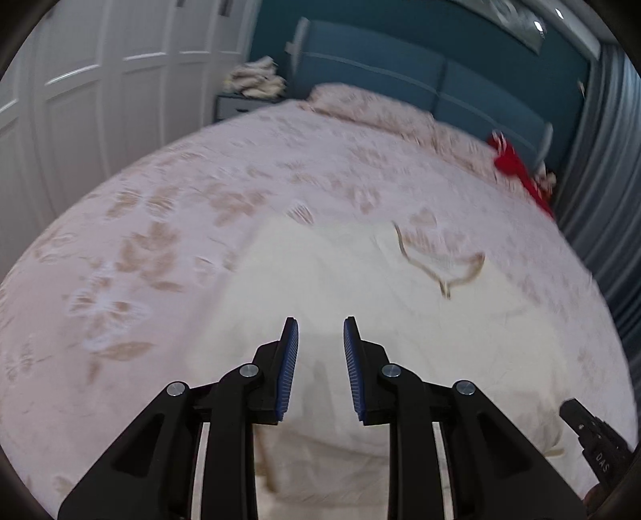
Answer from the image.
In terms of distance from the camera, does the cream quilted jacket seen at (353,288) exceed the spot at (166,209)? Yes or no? no
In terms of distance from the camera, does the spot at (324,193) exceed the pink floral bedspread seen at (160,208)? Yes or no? yes
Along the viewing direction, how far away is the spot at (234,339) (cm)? Depth: 19.7 centimetres.
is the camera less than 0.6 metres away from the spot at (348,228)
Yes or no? yes
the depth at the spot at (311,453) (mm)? Around 141 millimetres.
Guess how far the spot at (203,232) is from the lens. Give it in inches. Estimated at 12.1 inches.
